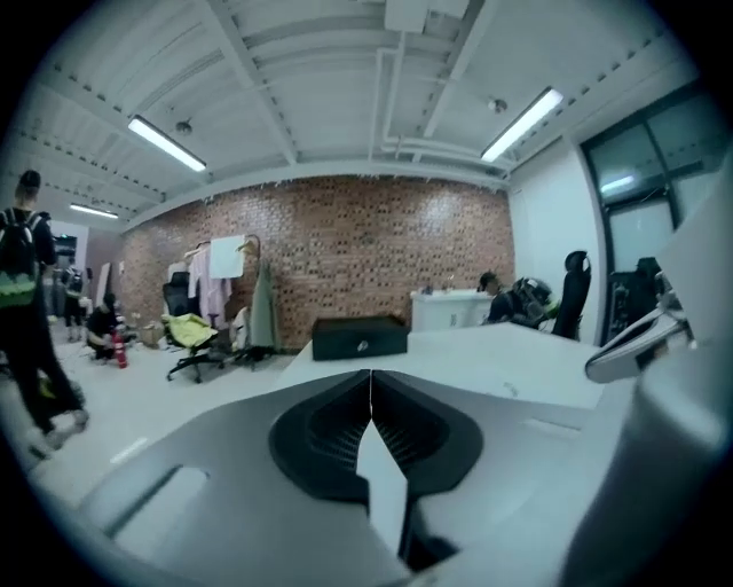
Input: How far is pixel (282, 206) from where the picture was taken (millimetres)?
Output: 2085
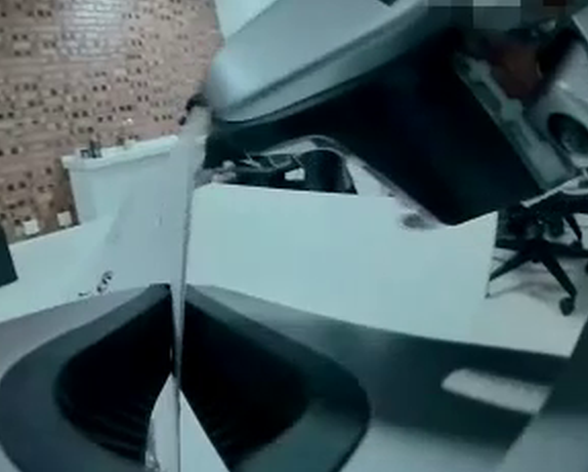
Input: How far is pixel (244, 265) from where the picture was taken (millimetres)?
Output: 355
